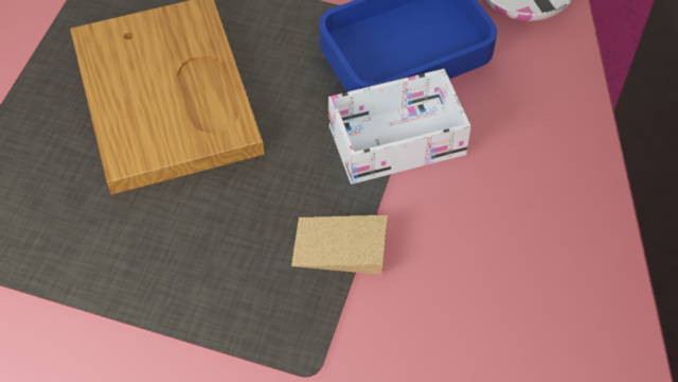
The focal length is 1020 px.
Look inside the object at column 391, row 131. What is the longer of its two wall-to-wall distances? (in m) 0.098
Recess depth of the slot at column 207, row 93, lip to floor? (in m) 0.004
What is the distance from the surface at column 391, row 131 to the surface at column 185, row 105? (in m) 0.183
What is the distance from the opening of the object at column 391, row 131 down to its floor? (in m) 0.038
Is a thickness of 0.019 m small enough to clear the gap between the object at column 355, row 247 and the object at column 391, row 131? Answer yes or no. Yes.
